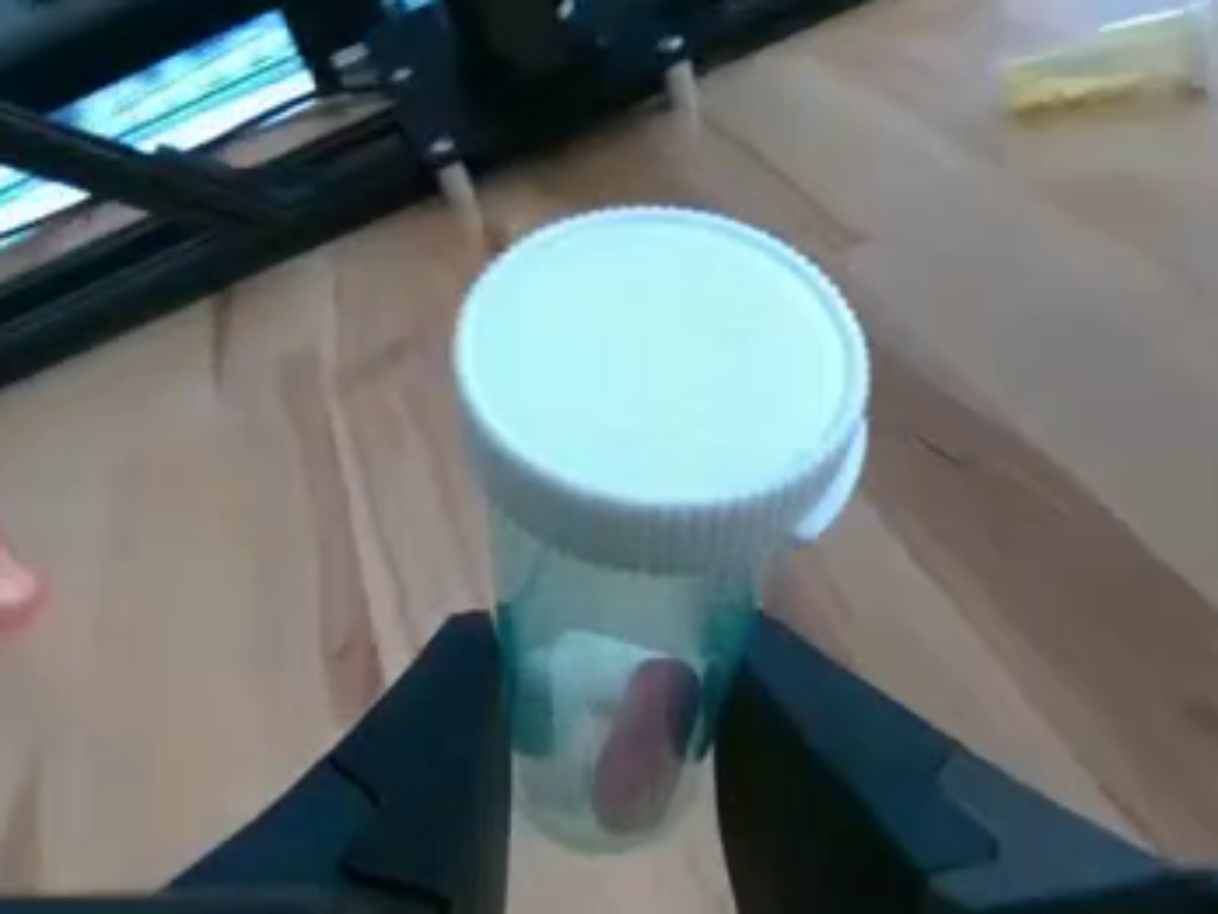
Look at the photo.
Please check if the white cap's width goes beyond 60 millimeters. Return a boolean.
False
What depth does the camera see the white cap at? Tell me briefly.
About 64 millimeters.
